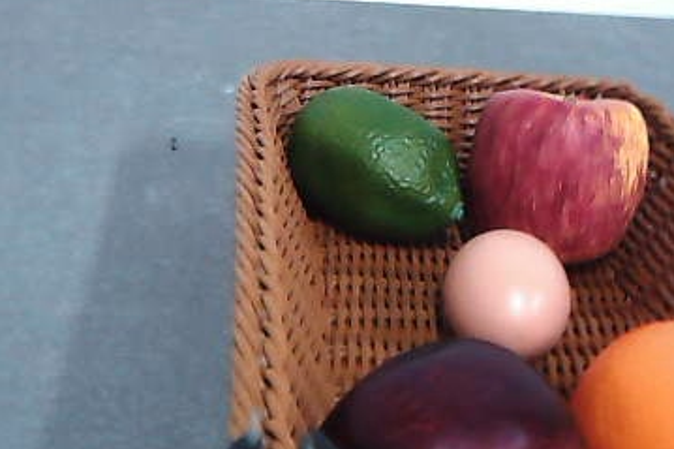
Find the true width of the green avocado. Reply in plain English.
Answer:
The span of the green avocado from edge to edge is 8.1 centimetres.
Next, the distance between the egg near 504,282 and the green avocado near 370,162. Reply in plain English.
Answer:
The distance from the egg near 504,282 to the green avocado near 370,162 is 8.4 centimetres.
